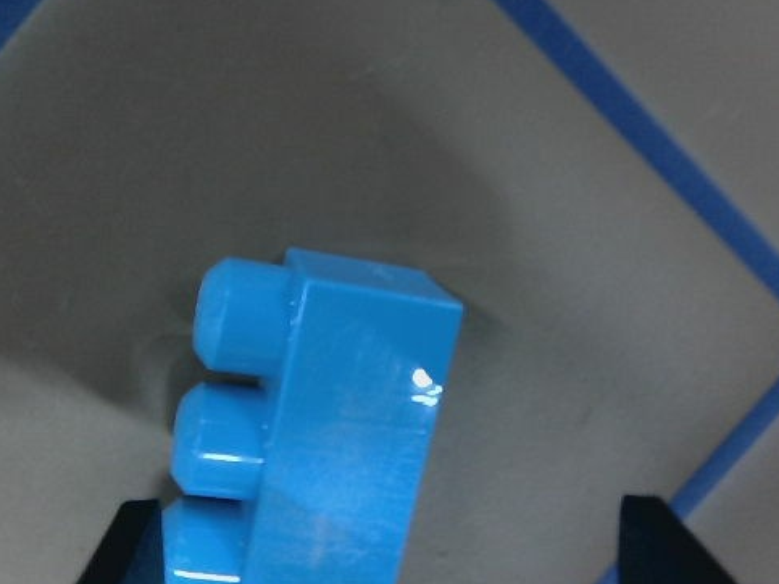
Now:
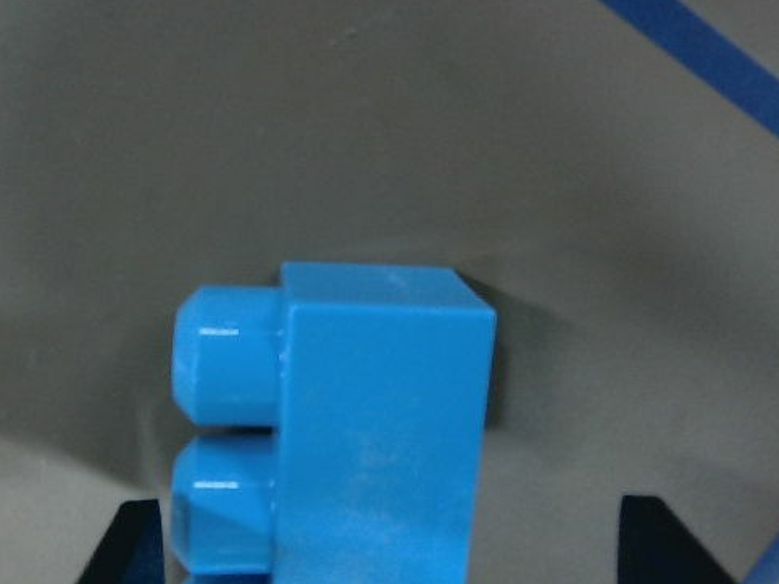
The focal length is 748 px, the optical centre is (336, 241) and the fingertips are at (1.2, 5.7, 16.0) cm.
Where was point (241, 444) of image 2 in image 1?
[240, 391]
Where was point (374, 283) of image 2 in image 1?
[364, 273]
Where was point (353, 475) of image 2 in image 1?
[334, 423]
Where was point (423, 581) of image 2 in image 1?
[377, 516]
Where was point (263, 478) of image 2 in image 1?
[257, 421]
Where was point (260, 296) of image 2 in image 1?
[274, 271]
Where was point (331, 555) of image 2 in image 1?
[307, 489]
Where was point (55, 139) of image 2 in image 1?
[117, 120]
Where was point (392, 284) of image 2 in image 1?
[379, 276]
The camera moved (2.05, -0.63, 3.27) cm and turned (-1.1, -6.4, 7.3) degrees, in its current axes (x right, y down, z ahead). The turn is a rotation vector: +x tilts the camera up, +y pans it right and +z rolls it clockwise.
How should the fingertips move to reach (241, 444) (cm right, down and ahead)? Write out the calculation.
In image 1: (240, 391)
Lens distortion: small
With the camera's turn undone = (240, 391) rotated by (1.1, 6.4, -7.3) degrees = (343, 381)
Parallax in x = 343 - 241 = 102 px
Pixels from centre = 343 - 336 = 7 px
Depth = (focal length · move right - pixels from centre · move ahead) / parallax = (748 · 2.05 - 7 · 3.27) / 102 = (1533.4 - 22.89) / 102 = 1510.51 / 102 = 14.8 cm
Right of the camera = (x - centre x) · depth / focal length = (241 - 336) · 14.8 / 748 = -1.9 cm
Down from the camera = (y - centre y) · depth / focal length = (444 - 241) · 14.8 / 748 = 4.0 cm
Offset = (right, down, depth) - fingertips = (-1.9, 4.0, 14.8) - (1.2, 5.7, 16.0) = (-3.1, -1.7, -1.2) cm
Between the fingers? no
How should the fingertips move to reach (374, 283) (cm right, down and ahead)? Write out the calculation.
In image 1: (364, 273)
Lens distortion: small
With the camera's turn undone = (364, 273) rotated by (1.1, 6.4, -7.3) degrees = (451, 250)
Parallax in x = 451 - 374 = 77 px
Pixels from centre = 451 - 336 = 115 px
Depth = (focal length · move right - pixels from centre · move ahead) / parallax = (748 · 2.05 - 115 · 3.27) / 77 = (1533.4 - 376.05) / 77 = 1157.35 / 77 = 15.0 cm
Right of the camera = (x - centre x) · depth / focal length = (374 - 336) · 15.0 / 748 = 0.8 cm
Down from the camera = (y - centre y) · depth / focal length = (283 - 241) · 15.0 / 748 = 0.8 cm
Offset = (right, down, depth) - fingertips = (0.8, 0.8, 15.0) - (1.2, 5.7, 16.0) = (-0.4, -4.9, -1.0) cm
Between the fingers? no
